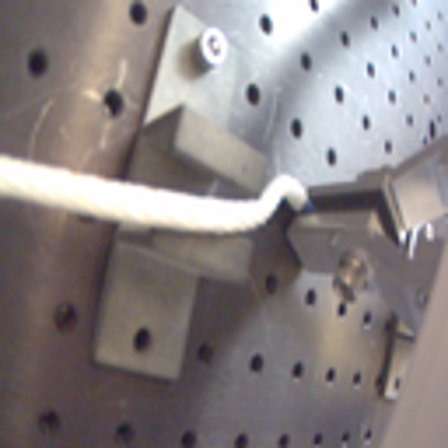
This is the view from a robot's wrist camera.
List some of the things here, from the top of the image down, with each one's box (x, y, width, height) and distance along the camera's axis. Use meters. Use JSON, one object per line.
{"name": "silver screw", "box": [196, 28, 32, 42], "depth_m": 0.118}
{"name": "gray metal bracket", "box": [94, 105, 172, 273], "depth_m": 0.108}
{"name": "gray metal bracket", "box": [378, 318, 38, 84], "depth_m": 0.201}

